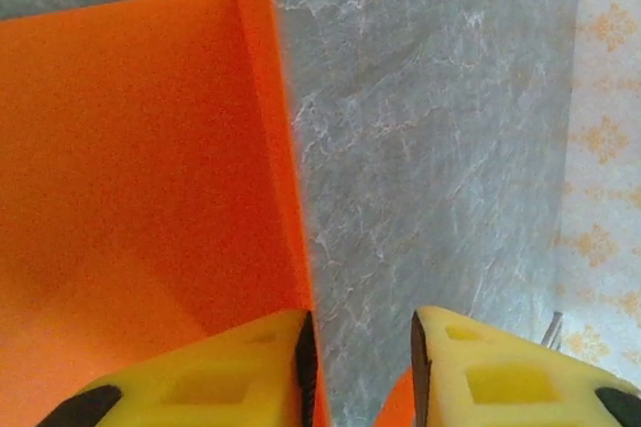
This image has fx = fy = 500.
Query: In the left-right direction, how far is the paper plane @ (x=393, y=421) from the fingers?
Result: Right by 1.4 cm.
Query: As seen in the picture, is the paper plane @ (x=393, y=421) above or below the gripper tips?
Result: Below.
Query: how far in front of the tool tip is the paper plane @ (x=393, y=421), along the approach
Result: Around 9.2 cm.
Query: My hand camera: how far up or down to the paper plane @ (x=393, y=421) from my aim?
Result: Down by 15.4 cm.
